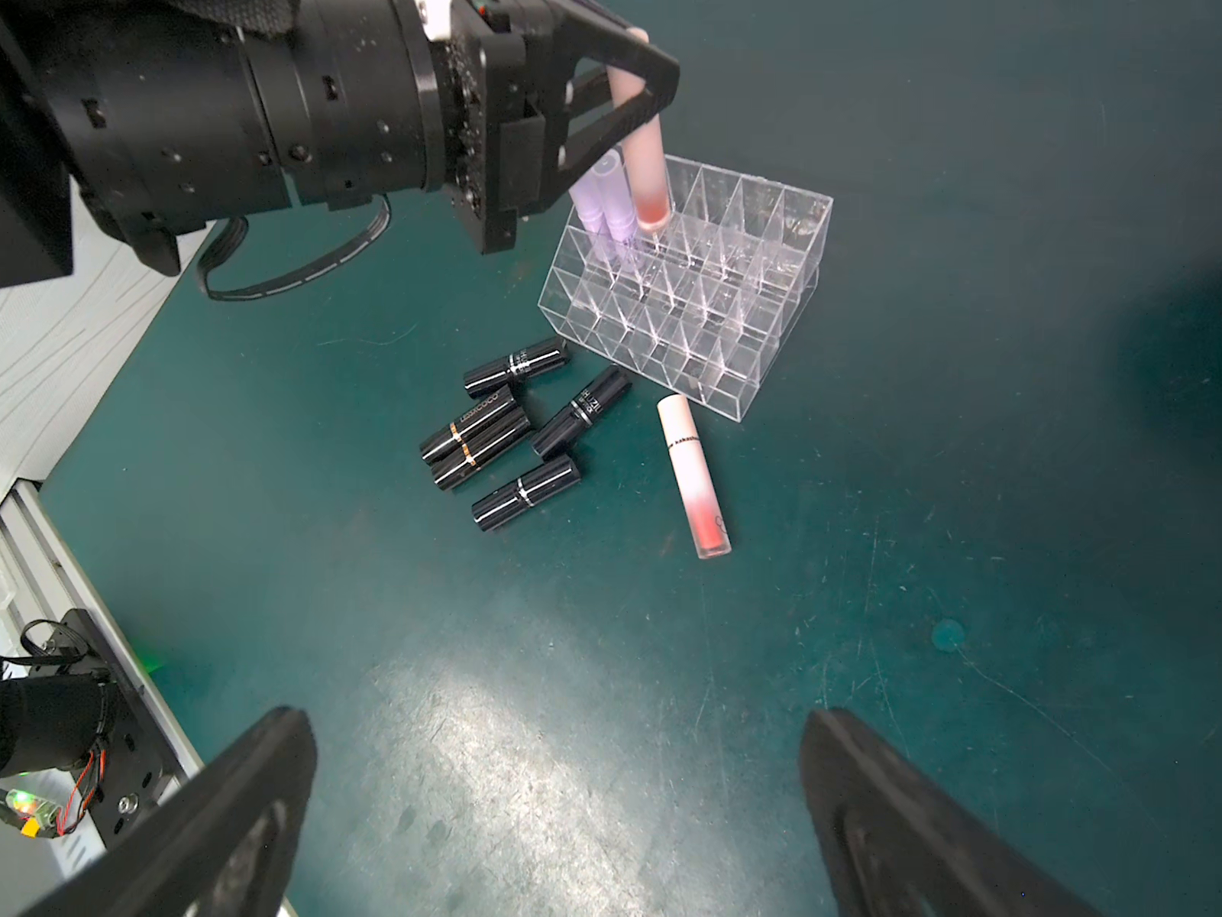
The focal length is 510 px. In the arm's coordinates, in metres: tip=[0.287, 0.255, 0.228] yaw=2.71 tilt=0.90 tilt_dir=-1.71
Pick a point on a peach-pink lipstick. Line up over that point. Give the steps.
Peach-pink lipstick: at (646, 167)
Going straight down, the gripper lands at: (682, 696)
Error right in the image ~ 0.016 m, after correcting for the viewing angle (in raw pixels, the point is left of the landing spot)
Error up in the image ~ 0.224 m
Image right, in the arm's axes = (cos(yaw), sin(yaw)) = (cos(2.71), sin(2.71)) = (-0.908, 0.418)
Image up, in the arm's axes = (-sin(yaw), cos(yaw)) = (-0.418, -0.908)
Move = error right * image right + error up * image up = 0.016 * (-0.908, 0.418) + 0.224 * (-0.418, -0.908) = (-0.108, -0.197) m
Target = tip + move = (0.287, 0.255) + (-0.108, -0.197) = (0.179, 0.058) m
Length of the move = sqrt((-0.108)**2 + (-0.197)**2) = 0.225 m
Already lined up (within 0.02 m)? 0.225 >= 0.02, so no
